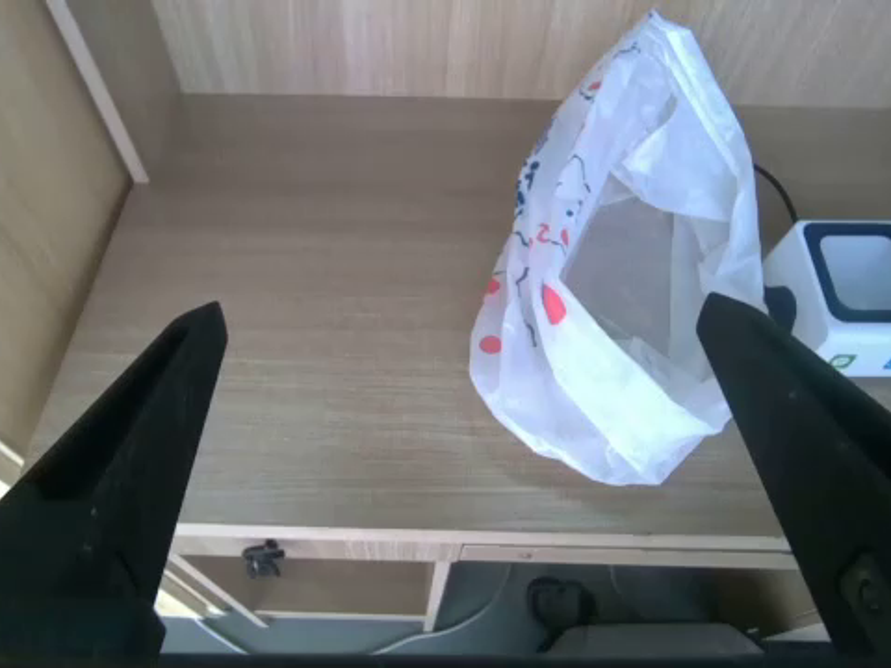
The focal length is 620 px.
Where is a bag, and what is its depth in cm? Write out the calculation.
Location: (632, 240)
Edge pixels: (515, 214), (762, 287)
Size in the image = √((762 - 515)² + (287 - 214)²) = 258 px
Real size ≈ 20.2 cm
Distance from the camera = focal length × real size / size in the image = 620 × 20.2 / 258 = 48.5 cm
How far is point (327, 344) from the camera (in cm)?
47.9
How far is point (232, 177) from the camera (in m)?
0.58
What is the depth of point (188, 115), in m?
0.63
